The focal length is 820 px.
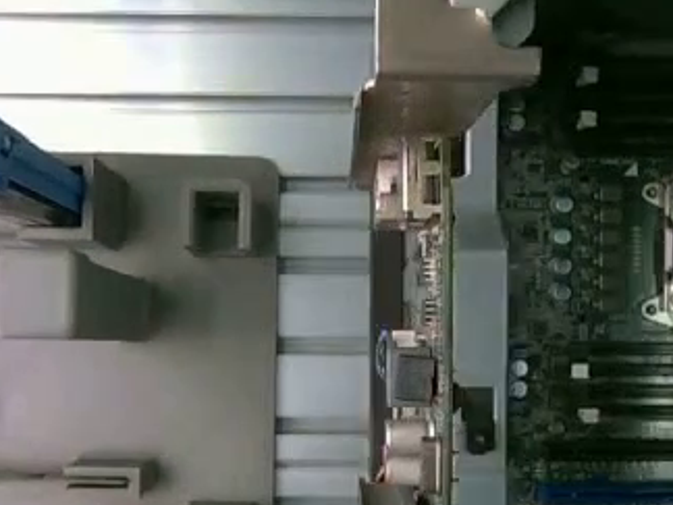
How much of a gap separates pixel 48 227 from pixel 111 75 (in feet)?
0.303

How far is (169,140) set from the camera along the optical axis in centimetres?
41.3

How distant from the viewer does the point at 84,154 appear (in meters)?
0.369

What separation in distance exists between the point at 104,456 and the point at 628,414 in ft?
0.831

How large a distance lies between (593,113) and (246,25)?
0.566 ft

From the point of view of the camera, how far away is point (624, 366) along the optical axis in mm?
383

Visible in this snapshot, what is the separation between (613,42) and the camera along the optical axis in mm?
390

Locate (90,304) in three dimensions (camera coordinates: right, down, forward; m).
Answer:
(-0.083, 0.018, 0.277)

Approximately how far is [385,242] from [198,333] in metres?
0.101

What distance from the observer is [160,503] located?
1.274ft

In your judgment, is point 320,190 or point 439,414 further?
point 320,190

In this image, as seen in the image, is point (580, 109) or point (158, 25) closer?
point (580, 109)

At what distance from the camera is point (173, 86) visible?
0.416 m

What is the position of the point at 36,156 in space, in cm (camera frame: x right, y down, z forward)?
(-11.1, -3.5, 31.1)

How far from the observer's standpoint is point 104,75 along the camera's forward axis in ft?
1.367

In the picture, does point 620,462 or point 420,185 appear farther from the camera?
point 620,462

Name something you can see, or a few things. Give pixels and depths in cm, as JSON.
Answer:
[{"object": "gpu", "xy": [412, 383], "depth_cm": 14.7}]

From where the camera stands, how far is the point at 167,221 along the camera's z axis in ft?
1.327
